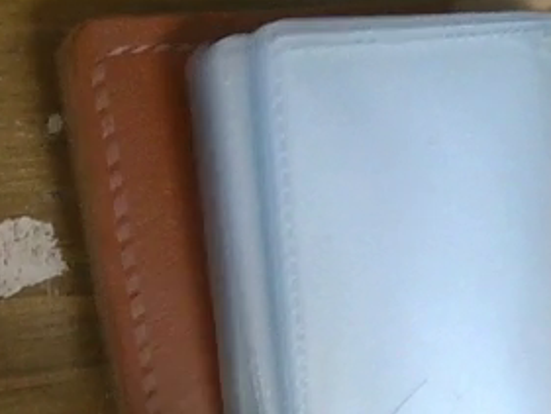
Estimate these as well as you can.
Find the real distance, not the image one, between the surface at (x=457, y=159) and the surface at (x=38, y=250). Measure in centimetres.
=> 6
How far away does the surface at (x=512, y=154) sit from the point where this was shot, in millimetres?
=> 116
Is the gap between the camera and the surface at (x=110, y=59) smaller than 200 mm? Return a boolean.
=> True
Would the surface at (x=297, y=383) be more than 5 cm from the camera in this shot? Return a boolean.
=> True
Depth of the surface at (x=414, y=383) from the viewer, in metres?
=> 0.11
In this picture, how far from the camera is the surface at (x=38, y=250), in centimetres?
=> 9
